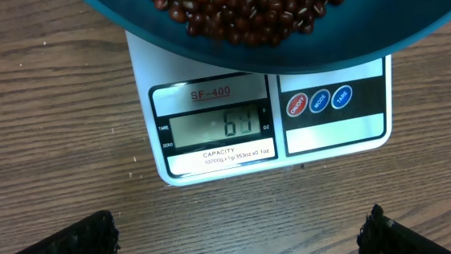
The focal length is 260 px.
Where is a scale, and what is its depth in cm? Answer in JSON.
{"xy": [237, 122], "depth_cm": 15.7}
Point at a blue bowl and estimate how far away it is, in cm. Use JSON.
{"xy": [385, 18], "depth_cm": 10.3}
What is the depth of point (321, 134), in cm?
16.5
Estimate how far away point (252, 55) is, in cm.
11.3
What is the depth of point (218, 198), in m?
0.179
